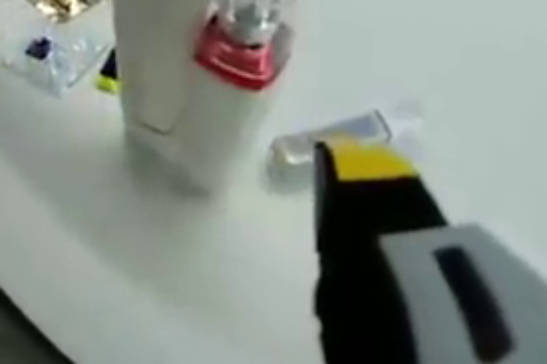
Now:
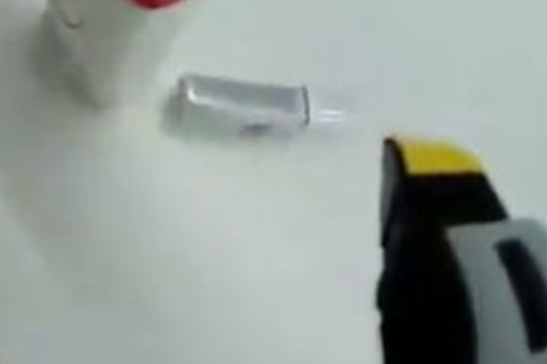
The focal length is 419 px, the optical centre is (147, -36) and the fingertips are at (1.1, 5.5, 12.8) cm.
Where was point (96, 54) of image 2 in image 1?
[199, 147]
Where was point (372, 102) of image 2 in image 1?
[439, 102]
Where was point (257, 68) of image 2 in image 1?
[333, 110]
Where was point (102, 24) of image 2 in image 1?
[204, 119]
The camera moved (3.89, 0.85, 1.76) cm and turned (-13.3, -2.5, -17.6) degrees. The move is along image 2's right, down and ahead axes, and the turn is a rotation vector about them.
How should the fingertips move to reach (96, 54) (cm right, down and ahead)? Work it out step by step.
In image 1: (199, 147)
Lens distortion: noticeable, but triangulation still works here
With the camera's turn undone = (199, 147) rotated by (13.3, 2.5, 17.6) degrees = (173, 51)
Shift in x = 173 - 96 = 77 px
Pixels from centre = 173 - 147 = 26 px
Depth = (focal length * move right - pixels from centre * move ahead) / shift = (419 * 3.89 - 26 * 1.76) / 77 = (1629.91 - 45.76) / 77 = 1584.15 / 77 = 20.6 cm
Right of the camera = (x - centre x) * depth / focal length = (96 - 147) * 20.6 / 419 = -2.5 cm
Down from the camera = (y - centre y) * depth / focal length = (54 - (-36)) * 20.6 / 419 = 4.4 cm
From the fingertips = (right, down, depth) - fingertips = (-2.5, 4.4, 20.6) - (1.1, 5.5, 12.8) = (-3.6, -1.1, 7.8) cm
Between the fingers? no
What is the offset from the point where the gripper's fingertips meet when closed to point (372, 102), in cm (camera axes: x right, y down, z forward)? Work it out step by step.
In image 1: (439, 102)
Lens distortion: too large to triangulate
Depth ≈ 27.4 cm
Right of the camera ≈ 17.2 cm
Down from the camera ≈ 10.6 cm
From the fingertips = (right, down, depth) - fingertips = (17.2, 10.6, 27.4) - (1.1, 5.5, 12.8) = (16.1, 5.1, 14.6) cm
Between the fingers? no
